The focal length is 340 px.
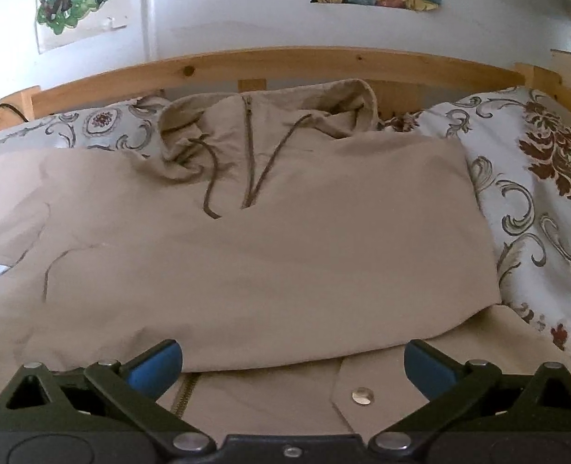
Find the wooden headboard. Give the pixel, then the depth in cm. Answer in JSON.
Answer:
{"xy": [289, 64], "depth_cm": 50.7}

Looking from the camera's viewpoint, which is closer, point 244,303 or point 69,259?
point 244,303

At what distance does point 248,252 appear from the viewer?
332 mm

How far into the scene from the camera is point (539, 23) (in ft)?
1.460

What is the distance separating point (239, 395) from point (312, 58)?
1.594 ft

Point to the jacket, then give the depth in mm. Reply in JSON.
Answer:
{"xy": [271, 255], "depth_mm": 326}

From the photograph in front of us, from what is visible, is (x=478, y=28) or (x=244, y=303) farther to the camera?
(x=478, y=28)

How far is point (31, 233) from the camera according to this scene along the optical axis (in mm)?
331

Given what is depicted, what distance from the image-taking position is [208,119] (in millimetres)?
450

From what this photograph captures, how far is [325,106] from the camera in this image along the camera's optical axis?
478 millimetres

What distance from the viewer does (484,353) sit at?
8.02 inches

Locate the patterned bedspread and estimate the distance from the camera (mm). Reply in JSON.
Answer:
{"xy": [566, 218], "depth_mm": 266}

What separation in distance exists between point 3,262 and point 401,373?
16.56 inches

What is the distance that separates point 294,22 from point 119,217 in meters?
0.432

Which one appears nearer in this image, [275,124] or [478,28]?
[275,124]

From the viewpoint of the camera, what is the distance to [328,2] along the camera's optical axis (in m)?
0.502

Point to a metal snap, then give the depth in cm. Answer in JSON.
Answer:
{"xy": [363, 396], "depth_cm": 19.9}

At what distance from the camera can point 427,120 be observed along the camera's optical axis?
0.437m

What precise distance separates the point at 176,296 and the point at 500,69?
609 millimetres

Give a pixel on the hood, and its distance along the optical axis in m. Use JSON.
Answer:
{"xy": [271, 112], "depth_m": 0.447}

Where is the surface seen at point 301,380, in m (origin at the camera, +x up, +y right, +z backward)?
(-0.100, 0.010, -0.218)

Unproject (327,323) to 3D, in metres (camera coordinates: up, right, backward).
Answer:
(-0.070, 0.033, -0.258)
